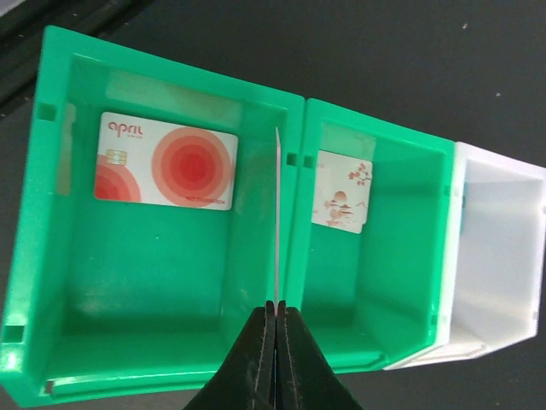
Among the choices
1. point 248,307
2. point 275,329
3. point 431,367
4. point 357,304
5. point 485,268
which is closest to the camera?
point 275,329

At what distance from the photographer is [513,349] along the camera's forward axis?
0.39 m

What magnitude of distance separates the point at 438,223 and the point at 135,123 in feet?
0.69

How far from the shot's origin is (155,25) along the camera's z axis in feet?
0.74

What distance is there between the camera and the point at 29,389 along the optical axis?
0.485 feet

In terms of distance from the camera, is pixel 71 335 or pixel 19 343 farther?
pixel 71 335

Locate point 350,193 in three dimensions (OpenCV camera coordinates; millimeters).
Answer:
(62, -12, 275)

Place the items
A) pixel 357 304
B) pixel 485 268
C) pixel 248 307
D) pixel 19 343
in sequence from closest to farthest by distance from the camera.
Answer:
pixel 19 343 < pixel 248 307 < pixel 357 304 < pixel 485 268

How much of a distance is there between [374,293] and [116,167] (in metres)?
0.21

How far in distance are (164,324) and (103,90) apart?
15.0 centimetres

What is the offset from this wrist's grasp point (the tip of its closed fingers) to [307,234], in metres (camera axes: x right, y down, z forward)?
(0.018, -0.019, 0.085)

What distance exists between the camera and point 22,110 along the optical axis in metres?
0.20

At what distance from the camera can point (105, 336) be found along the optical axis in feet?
0.69

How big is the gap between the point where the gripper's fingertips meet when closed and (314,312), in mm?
188

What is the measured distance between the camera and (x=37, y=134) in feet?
0.44

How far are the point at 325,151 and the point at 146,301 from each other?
0.17m

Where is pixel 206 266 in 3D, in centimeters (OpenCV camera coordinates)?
(-4.8, 4.2, 23.6)

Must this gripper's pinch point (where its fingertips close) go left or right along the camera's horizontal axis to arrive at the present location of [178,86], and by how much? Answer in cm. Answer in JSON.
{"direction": "left", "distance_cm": 4.5}

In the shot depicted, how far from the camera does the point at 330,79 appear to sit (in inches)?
11.05

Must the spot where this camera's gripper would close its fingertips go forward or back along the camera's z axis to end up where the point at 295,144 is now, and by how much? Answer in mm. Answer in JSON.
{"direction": "forward", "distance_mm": 82}

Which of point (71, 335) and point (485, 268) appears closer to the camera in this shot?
point (71, 335)

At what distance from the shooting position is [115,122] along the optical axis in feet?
0.68

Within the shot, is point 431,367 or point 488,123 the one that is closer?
point 431,367

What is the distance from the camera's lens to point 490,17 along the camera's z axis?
1.191ft

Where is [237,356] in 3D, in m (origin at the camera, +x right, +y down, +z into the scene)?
(-0.007, 0.029, 0.065)

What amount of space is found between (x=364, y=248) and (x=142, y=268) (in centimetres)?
17.7

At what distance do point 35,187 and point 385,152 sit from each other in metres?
0.21
